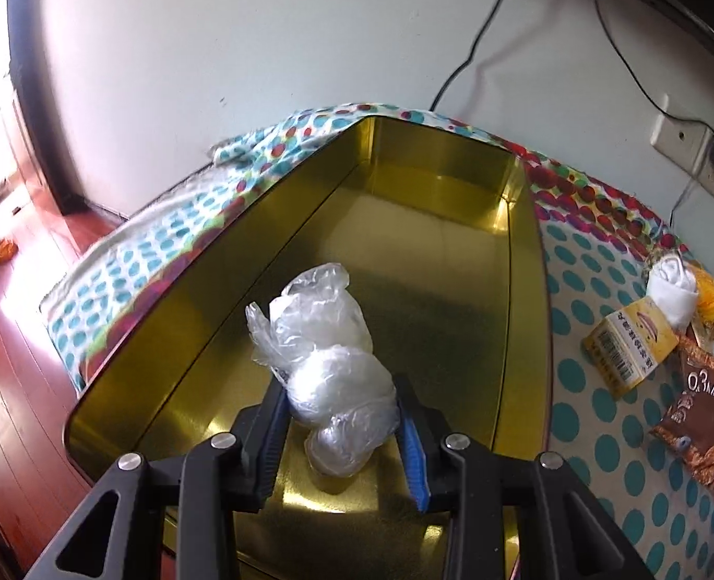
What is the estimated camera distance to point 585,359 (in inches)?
6.87

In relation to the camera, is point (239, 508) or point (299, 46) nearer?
point (239, 508)

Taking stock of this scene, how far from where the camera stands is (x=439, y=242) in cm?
23.8

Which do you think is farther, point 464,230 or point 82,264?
point 82,264

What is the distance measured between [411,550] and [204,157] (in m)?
0.801

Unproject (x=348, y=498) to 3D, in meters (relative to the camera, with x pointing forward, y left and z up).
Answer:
(0.118, 0.002, -0.090)

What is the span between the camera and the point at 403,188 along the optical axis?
290mm

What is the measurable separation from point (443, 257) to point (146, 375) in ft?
0.653

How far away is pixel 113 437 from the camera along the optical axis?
95mm

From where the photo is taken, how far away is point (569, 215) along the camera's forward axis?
302 mm

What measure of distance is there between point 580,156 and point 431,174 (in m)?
0.255

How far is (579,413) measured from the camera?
14.8 centimetres

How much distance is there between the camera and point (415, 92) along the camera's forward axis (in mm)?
395

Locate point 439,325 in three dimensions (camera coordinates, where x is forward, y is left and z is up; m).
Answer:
(0.185, -0.049, -0.021)

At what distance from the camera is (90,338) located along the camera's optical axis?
1.005 ft

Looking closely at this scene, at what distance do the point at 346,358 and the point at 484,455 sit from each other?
0.177 feet

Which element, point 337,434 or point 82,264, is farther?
point 82,264

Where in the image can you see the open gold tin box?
(450,206)
